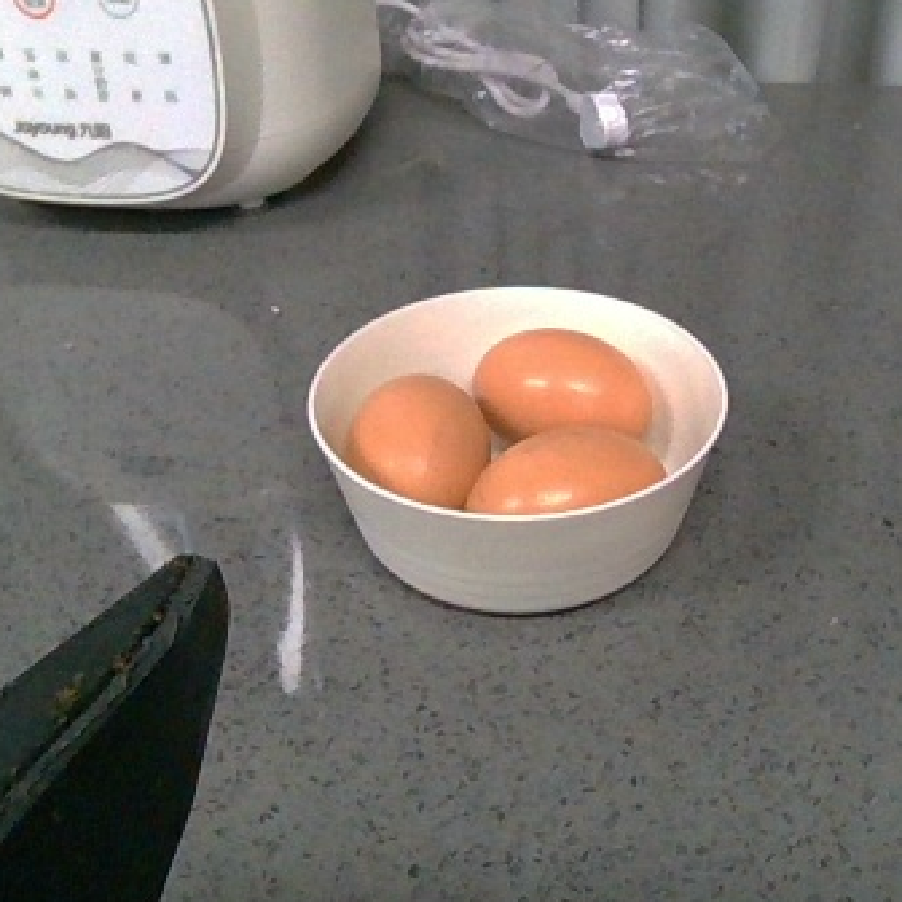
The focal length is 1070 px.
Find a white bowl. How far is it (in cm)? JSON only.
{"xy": [463, 559], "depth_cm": 27.0}
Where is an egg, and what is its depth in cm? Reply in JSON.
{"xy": [417, 438], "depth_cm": 29.1}
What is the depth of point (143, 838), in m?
0.09
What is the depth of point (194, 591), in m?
0.10
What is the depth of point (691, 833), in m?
0.23
